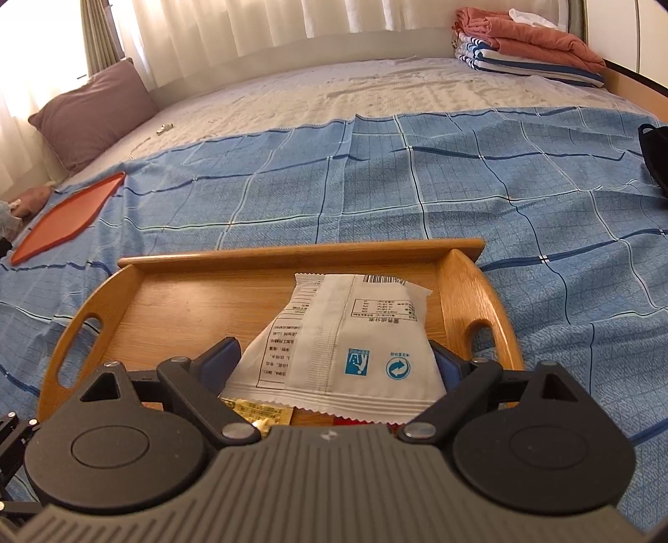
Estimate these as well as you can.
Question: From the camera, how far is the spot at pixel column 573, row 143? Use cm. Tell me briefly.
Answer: Its depth is about 37.7 centimeters.

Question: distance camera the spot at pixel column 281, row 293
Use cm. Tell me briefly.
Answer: It's 25.1 centimeters away.

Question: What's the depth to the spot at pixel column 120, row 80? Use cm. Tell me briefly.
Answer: Looks like 105.2 centimeters.

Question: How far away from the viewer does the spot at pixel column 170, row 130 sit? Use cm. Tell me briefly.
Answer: 86.7 centimeters from the camera.

